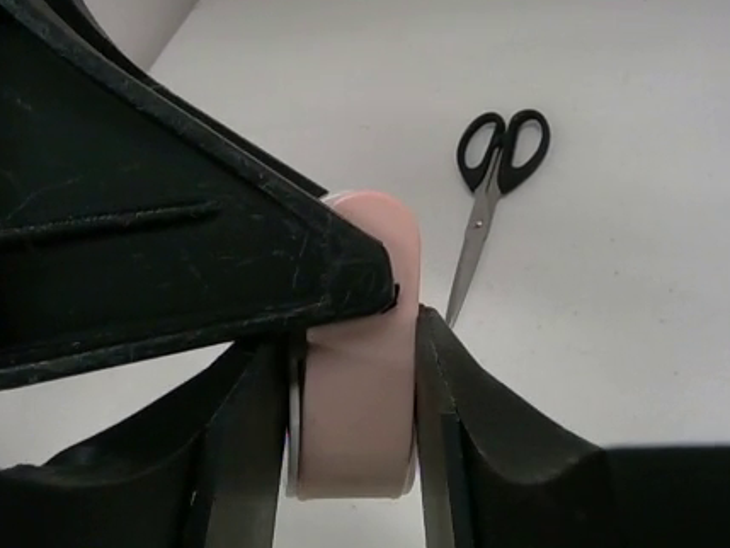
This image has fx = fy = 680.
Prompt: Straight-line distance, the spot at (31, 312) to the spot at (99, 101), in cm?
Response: about 3.7 centimetres

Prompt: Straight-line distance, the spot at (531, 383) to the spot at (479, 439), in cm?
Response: about 29.3 centimetres

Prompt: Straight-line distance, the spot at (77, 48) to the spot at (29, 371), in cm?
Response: about 5.2 centimetres

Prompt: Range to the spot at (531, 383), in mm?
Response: about 359 millimetres

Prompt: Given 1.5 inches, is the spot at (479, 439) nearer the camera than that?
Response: no

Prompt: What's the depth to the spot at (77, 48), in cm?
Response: about 10.6 centimetres

